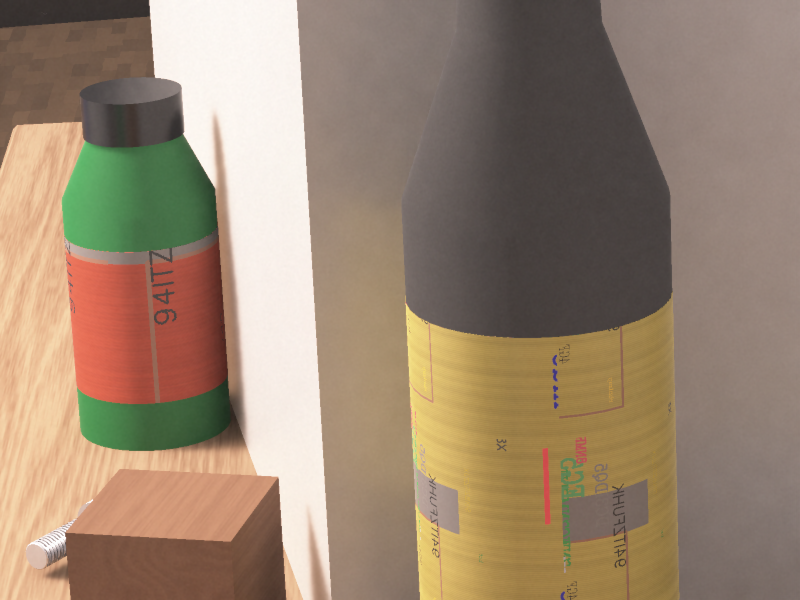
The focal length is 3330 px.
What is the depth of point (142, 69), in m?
4.153
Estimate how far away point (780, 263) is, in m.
0.810
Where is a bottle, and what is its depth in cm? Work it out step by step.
Position in the image: (144, 274)
Endpoints: (129, 78), (157, 450)
Size in the image = √((157 - 129)² + (450 - 78)²) = 373 px
Actual size ≈ 11.0 cm
Depth = focal length · actual size / size in the image = 3330 · 11.0 / 373 = 98.2 cm
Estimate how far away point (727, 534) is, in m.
0.830
